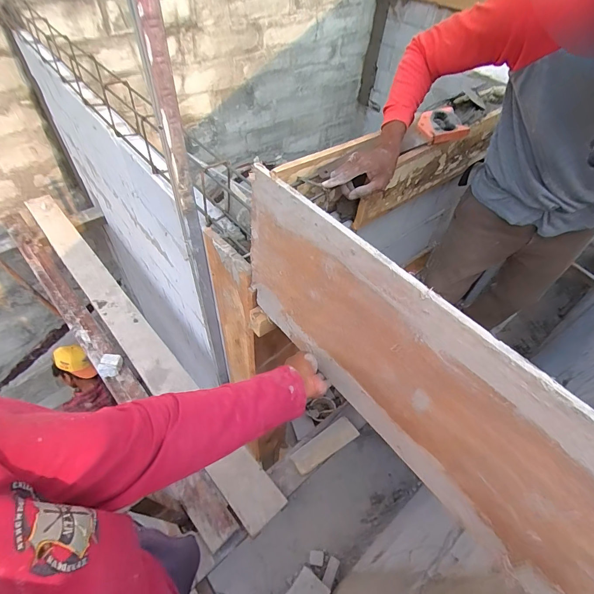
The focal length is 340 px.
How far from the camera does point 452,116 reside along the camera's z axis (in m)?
0.891

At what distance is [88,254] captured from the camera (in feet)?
6.095

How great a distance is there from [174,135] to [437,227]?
1.094 metres

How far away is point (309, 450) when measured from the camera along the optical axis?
1.319m

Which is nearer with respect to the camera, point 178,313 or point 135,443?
point 135,443

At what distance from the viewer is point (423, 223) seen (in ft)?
4.049

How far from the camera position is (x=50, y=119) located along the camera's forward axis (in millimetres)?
1979

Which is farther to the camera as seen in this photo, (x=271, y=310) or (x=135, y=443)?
(x=271, y=310)

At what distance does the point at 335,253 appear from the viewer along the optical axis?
47.5 cm

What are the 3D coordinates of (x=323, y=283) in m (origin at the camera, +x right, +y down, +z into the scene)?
(0.043, -0.021, 0.545)

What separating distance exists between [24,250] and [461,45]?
225.8cm

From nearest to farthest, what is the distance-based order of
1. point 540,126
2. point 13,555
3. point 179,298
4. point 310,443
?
point 13,555 → point 540,126 → point 310,443 → point 179,298

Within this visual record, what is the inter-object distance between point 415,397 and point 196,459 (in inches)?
11.75

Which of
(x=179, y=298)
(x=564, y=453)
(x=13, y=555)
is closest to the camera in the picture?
(x=13, y=555)

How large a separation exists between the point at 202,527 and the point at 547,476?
1.121m

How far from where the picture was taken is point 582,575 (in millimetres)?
379

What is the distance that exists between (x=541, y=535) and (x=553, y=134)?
0.703 m

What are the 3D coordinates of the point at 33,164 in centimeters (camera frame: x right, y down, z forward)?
(-160.1, -80.9, 206.6)

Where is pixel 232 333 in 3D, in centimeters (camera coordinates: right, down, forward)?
(-19.5, 11.0, 102.1)

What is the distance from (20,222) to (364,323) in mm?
2479

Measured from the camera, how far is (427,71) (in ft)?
2.328

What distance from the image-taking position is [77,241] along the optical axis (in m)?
1.931
